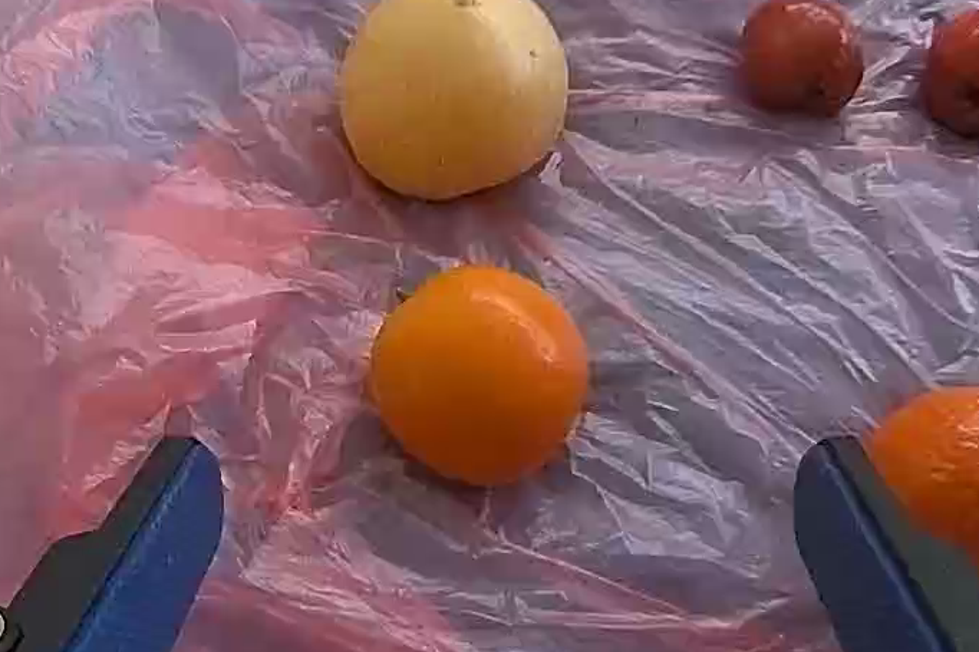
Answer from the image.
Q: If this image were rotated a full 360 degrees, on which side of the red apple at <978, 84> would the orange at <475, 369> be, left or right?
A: left
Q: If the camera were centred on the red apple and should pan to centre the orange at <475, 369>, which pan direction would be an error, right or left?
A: right
